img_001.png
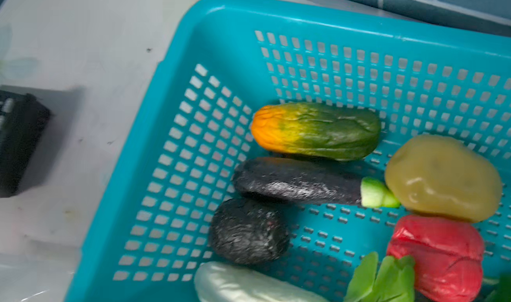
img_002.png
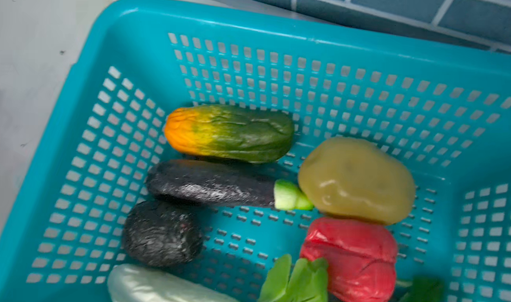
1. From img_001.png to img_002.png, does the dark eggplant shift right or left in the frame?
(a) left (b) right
a
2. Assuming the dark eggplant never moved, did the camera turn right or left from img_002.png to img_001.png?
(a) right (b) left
b
